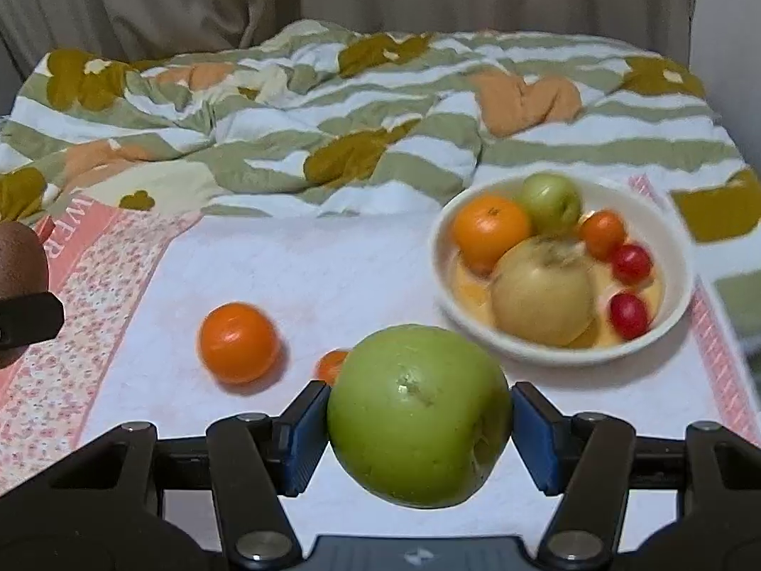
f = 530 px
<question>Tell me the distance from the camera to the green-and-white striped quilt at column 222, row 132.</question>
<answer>around 39 inches</answer>
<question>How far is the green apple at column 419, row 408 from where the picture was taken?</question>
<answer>around 5 inches</answer>
